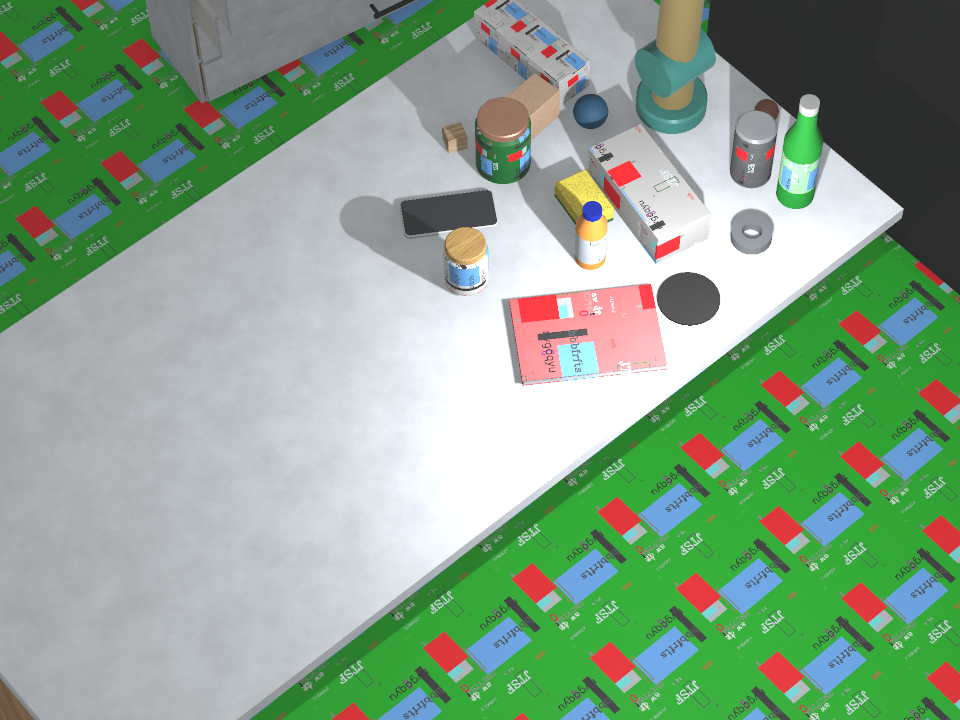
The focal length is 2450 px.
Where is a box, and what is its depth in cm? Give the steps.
Position in the image: (538, 102)
Edges: (520, 85), (551, 121)
Span in pixels = √((551 − 520)² + (121 − 85)²) = 48 px
True span ≈ 7.9 cm
Depth = focal length × true span / span in pixels = 2450 × 7.9 / 48 = 403.2 cm
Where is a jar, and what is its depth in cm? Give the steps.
Position in the image: (503, 140)
Edges: (503, 97), (503, 183)
Span in pixels = 183 − 97 = 86 px
True span ≈ 13.9 cm
Depth = focal length × true span / span in pixels = 2450 × 13.9 / 86 = 396.0 cm
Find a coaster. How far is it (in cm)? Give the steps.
Position in the image: (688, 298)
Edges: (657, 299), (719, 299)
Span in pixels = 719 − 657 = 62 px
True span ≈ 9.5 cm
Depth = focal length × true span / span in pixels = 2450 × 9.5 / 62 = 375.4 cm
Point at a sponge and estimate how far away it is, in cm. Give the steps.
Position in the image: (580, 194)
Edges: (567, 213), (600, 189)
Span in pixels = √((600 − 567)² + (213 − 189)²) = 41 px
True span ≈ 6.6 cm
Depth = focal length × true span / span in pixels = 2450 × 6.6 / 41 = 394.4 cm
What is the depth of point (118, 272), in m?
3.825
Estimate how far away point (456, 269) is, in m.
3.732
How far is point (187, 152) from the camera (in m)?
4.774
